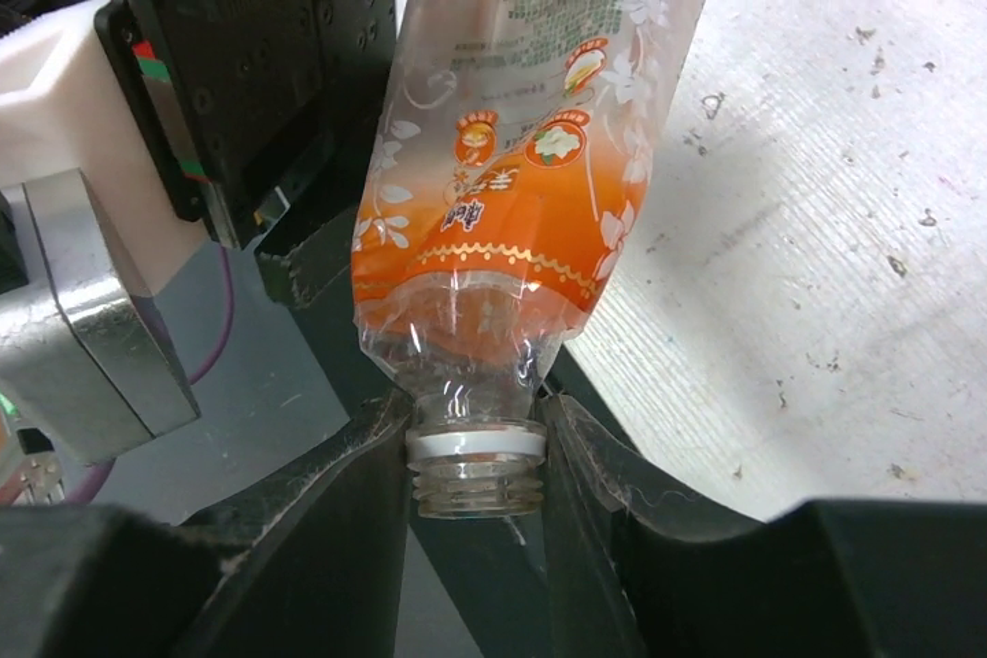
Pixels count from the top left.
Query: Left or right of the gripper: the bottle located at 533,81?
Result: right
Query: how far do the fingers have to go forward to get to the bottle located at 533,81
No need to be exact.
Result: 5 cm
